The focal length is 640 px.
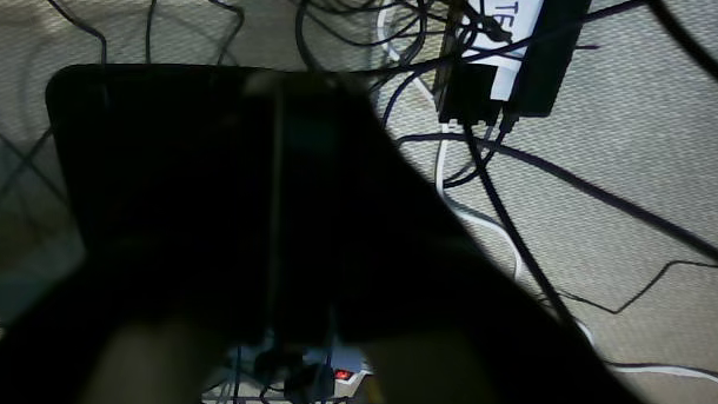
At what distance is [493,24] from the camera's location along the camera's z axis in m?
0.525

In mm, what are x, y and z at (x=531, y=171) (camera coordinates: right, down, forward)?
(201, -38, 773)

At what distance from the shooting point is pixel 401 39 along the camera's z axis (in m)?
0.611

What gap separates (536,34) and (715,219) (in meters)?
0.433

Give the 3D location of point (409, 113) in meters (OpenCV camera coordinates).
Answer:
(0.050, -0.092, 0.665)

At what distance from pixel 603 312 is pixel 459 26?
0.552 meters

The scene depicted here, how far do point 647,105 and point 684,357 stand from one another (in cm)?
46.6

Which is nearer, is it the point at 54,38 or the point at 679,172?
the point at 54,38

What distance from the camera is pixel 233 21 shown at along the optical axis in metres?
0.603

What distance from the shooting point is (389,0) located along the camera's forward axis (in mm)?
586

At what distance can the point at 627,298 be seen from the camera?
912 mm

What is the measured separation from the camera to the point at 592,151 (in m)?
0.753

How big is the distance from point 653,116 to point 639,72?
0.061 m

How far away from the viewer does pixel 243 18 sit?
600 mm

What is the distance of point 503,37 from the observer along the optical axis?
1.744 feet

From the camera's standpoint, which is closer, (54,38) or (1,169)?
(54,38)

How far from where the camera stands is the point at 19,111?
25.96 inches

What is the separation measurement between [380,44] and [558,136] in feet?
0.819

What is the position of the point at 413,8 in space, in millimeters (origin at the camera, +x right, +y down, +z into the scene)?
(50, -181, 591)

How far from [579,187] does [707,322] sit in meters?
0.326
